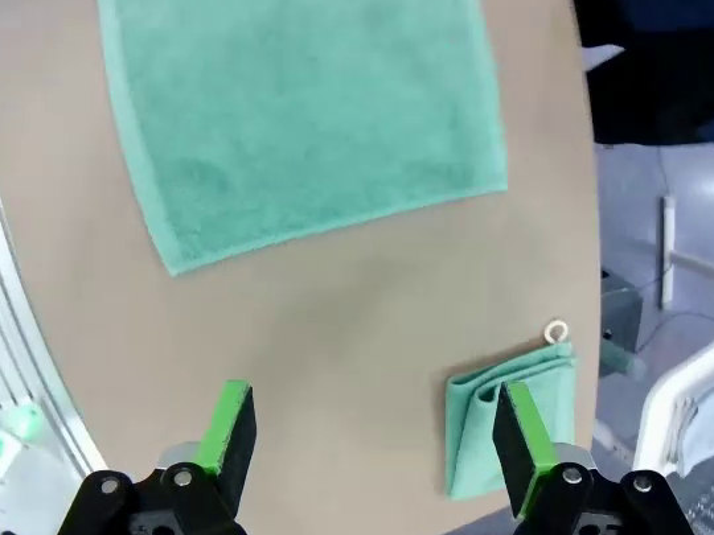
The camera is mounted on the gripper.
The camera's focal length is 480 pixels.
[request] Please tell me the depth of the spot at pixel 460,201 as seen from the camera.
a. 8.5 centimetres
b. 14.9 centimetres
c. 45.4 centimetres
d. 26.0 centimetres
[reply] c
[request] Please tell me the depth of the spot at pixel 282,456 as seen from the camera.
a. 47.3 centimetres
b. 79.9 centimetres
[reply] a
[request] Please tell me the depth of the spot at pixel 302,83 as seen from the camera.
a. 24.0 centimetres
b. 38.5 centimetres
[reply] b
[request] Please tell me the depth of the spot at pixel 31,49 as seen from the camera.
a. 16.5 centimetres
b. 8.7 centimetres
c. 31.1 centimetres
[reply] c
